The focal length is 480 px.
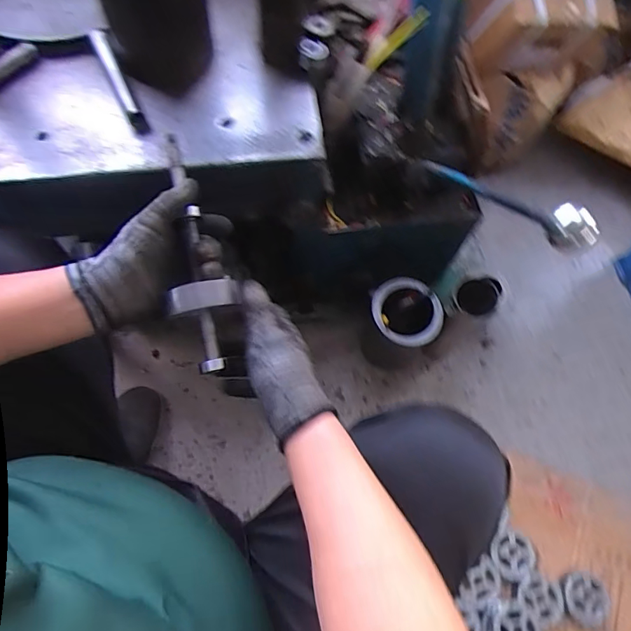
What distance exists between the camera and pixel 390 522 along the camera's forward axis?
0.36 metres

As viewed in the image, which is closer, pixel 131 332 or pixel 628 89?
pixel 131 332

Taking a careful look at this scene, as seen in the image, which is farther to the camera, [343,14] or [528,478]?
[528,478]

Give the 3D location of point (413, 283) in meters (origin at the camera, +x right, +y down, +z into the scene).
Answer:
(0.170, -0.056, 0.832)

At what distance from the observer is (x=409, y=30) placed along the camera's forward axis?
2.090ft

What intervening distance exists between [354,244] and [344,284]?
125 mm

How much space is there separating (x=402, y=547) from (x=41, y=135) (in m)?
0.61

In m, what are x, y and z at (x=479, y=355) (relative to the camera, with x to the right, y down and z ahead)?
(0.335, 0.081, 0.980)

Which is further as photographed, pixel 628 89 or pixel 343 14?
pixel 628 89

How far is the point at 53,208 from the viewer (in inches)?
24.98

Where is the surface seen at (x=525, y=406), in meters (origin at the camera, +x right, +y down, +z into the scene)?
(0.415, 0.181, 0.951)

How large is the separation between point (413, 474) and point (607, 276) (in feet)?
2.90

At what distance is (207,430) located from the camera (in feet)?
2.94

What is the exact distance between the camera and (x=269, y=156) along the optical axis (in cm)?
59.6

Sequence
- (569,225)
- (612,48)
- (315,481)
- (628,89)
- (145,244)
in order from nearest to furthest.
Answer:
(569,225)
(315,481)
(145,244)
(628,89)
(612,48)

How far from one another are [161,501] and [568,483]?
0.78 metres

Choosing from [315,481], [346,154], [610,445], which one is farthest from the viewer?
[610,445]

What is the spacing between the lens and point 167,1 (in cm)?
53.0

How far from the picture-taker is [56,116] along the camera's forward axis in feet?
2.00

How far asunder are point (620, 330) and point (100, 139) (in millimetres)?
1053

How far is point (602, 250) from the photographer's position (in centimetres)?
108.9

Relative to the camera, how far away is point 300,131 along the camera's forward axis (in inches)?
24.13

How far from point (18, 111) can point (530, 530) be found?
1036mm
